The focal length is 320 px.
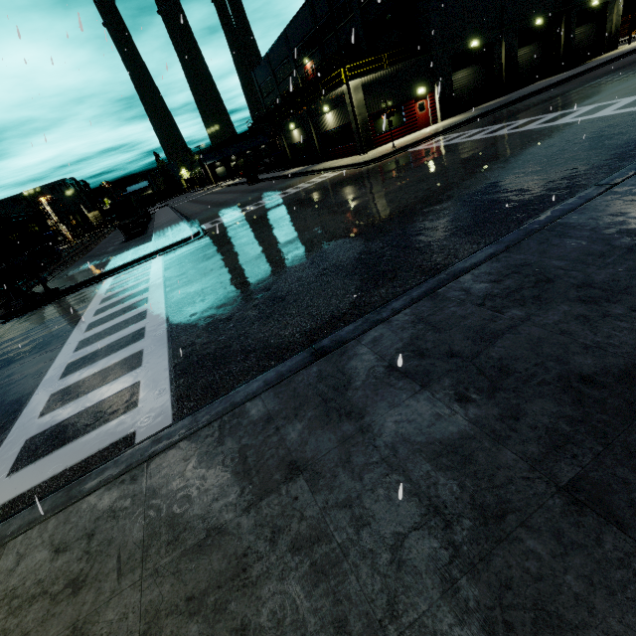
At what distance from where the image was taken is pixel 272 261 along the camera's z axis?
9180mm

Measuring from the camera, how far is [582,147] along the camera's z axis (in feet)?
29.3

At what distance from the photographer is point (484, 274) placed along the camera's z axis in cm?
445

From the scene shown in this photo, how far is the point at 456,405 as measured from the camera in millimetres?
2783

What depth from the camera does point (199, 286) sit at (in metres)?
9.44

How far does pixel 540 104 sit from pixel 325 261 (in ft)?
67.3

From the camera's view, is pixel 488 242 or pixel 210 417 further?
pixel 488 242

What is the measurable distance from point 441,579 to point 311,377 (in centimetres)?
223

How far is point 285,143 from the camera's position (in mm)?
37688

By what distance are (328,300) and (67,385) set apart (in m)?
5.59

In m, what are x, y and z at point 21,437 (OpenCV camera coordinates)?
(-4.92, 1.98, 5.27)

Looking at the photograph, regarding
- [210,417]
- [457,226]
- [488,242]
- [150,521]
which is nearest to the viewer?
[150,521]

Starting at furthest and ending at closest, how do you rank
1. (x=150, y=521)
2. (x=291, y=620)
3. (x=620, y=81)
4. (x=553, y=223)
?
(x=620, y=81) > (x=553, y=223) > (x=150, y=521) > (x=291, y=620)

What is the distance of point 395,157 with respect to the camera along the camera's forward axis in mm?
19703

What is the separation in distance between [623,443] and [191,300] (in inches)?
336

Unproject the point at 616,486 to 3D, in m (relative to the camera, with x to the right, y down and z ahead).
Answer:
(1.82, 1.03, 1.94)

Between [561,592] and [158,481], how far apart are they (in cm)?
322

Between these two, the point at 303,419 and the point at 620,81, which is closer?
the point at 303,419

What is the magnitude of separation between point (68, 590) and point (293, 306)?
463 centimetres

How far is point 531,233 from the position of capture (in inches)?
197

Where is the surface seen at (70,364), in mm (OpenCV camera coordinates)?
(-5793, 1080, 7430)

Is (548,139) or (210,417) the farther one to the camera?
(548,139)

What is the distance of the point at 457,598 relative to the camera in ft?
5.71
